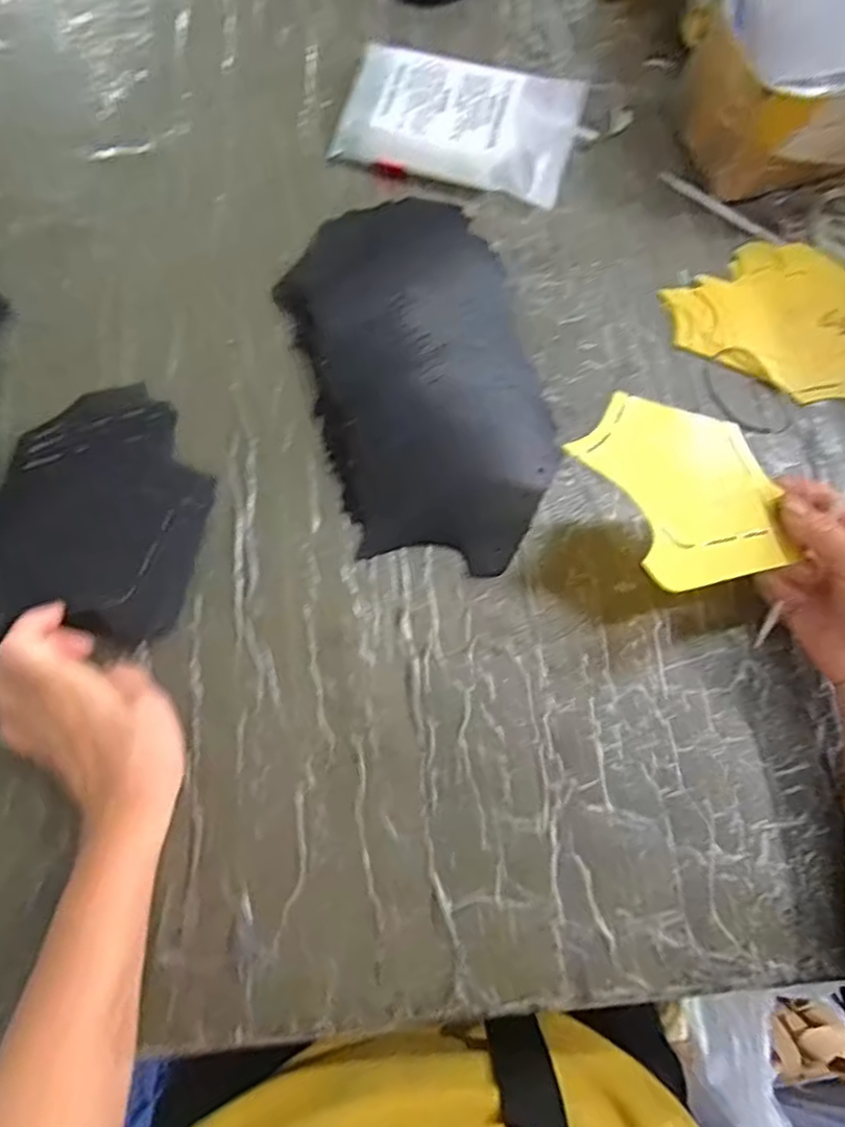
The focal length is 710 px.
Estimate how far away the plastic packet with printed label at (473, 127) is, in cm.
54.4
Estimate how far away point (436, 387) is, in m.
0.479
